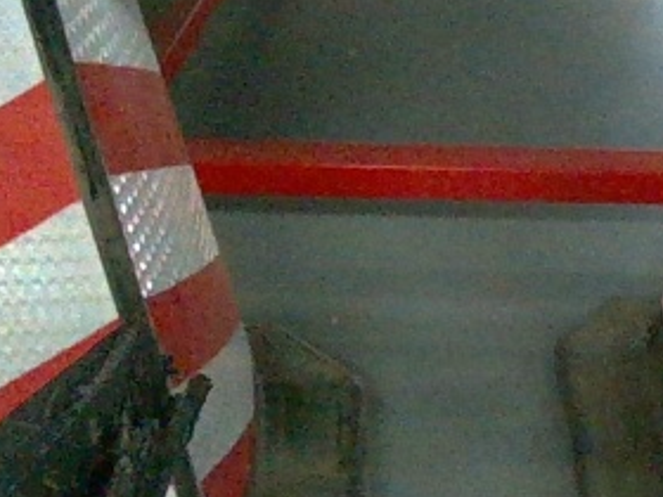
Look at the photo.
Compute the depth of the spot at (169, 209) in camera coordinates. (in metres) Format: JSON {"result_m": 0.547}
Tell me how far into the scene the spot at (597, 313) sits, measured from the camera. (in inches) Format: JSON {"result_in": 34.3}
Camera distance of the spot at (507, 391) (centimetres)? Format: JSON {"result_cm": 83.4}
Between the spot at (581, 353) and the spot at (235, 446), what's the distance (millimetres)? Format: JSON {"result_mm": 336}
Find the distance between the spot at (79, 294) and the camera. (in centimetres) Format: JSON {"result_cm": 48.9}
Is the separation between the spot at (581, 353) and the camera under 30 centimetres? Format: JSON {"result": false}
